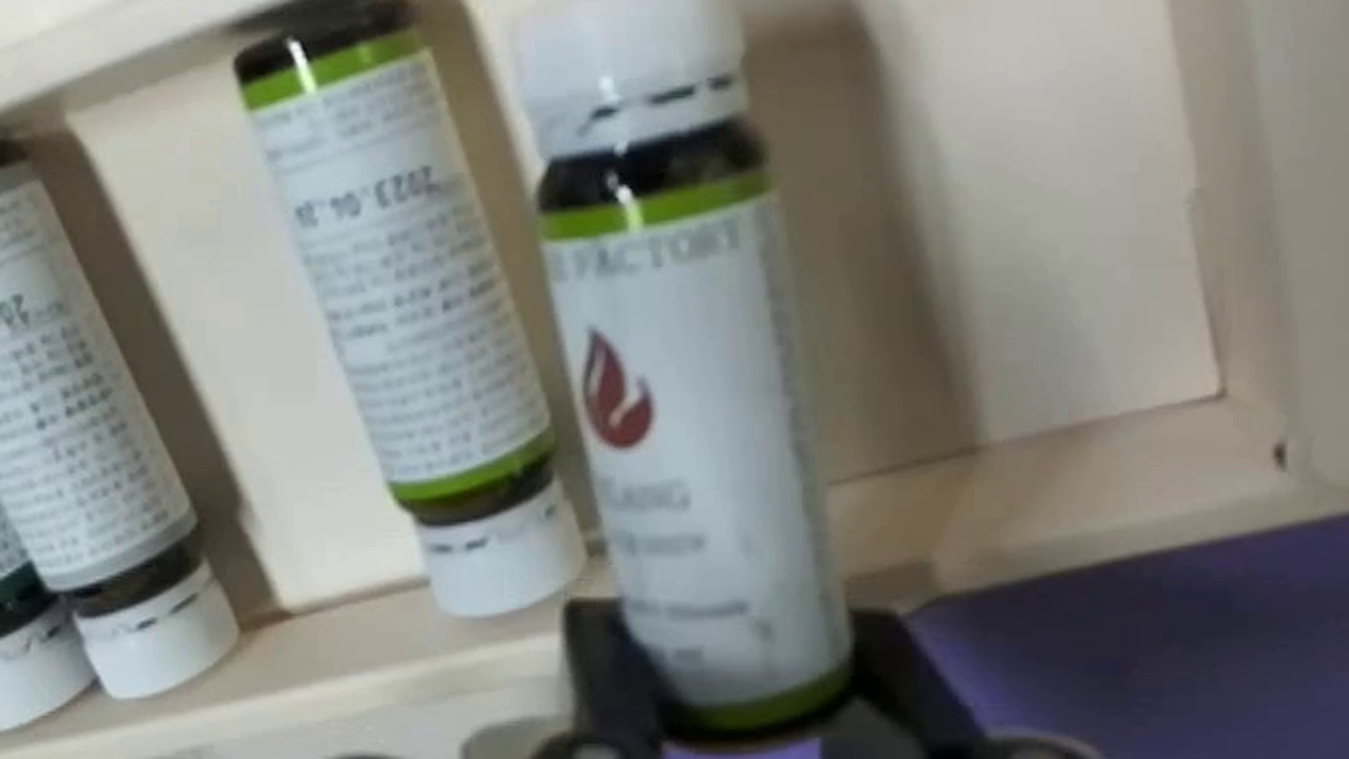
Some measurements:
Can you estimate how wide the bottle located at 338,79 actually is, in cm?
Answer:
~2.3 centimetres
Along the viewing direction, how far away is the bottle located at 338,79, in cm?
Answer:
~16.8 centimetres
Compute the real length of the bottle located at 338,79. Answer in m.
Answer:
~0.077 metres
